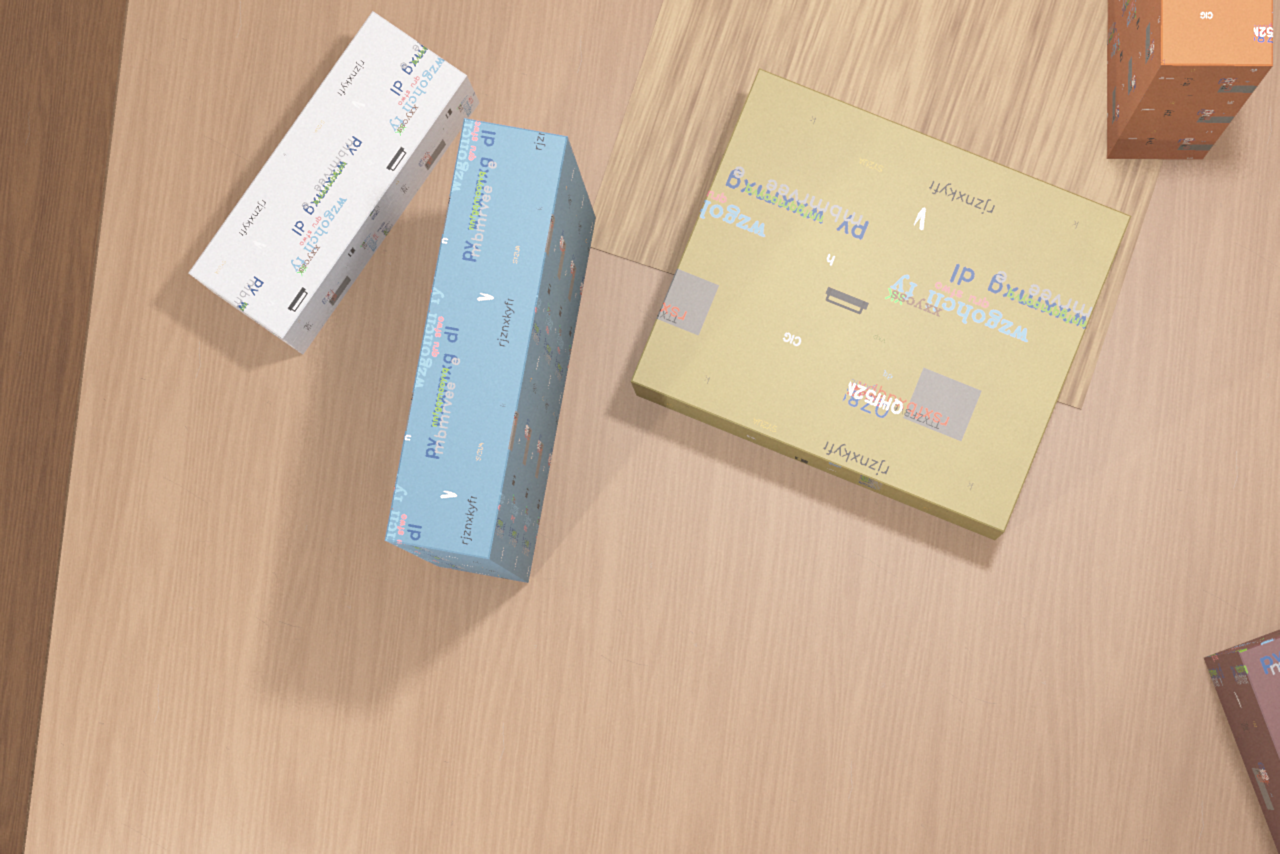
Compute the depth of pixel [305, 334] in camera coordinates. Report lengths in feet.
6.7 ft
Depth of the box at pixel [879, 304] from the viewer? Report lengths in feet.
6.5 ft
For this image, determine the depth of pixel [902, 285]. Report lengths in feet.
6.5 ft
What's the depth to pixel [851, 299]? Report lengths in feet.
6.5 ft
what is distance of pixel [394, 42] to the camera
Report lengths in feet.
6.6 ft
How far off is pixel [388, 839] from whoever took this picture? Report lengths in feet.
6.8 ft
Report the depth value at pixel [264, 666]. Report lengths in feet.
6.8 ft
i need the depth for pixel [782, 445]
Report lengths in feet.
6.6 ft
